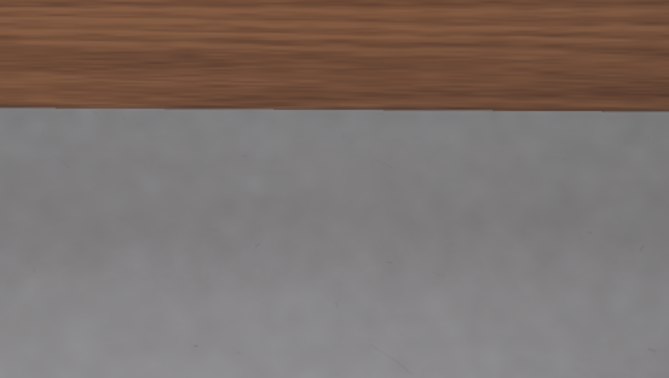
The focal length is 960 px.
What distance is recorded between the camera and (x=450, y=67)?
25.8 cm

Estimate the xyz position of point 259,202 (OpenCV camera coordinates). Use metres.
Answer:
(-0.077, 0.014, 0.989)

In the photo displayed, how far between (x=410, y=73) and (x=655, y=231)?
0.73 metres

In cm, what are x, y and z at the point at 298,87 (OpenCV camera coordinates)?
(-1.0, -2.8, 26.1)

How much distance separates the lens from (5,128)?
116.7cm

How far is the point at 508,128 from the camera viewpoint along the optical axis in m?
1.16

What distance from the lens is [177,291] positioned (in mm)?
839

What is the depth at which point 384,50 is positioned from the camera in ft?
0.84

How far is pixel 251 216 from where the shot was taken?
961 millimetres

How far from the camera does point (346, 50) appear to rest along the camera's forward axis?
25.6 centimetres

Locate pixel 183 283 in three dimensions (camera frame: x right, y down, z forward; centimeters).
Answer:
(-13.3, 8.3, 85.1)

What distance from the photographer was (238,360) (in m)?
0.75

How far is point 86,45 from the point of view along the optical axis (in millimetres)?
258
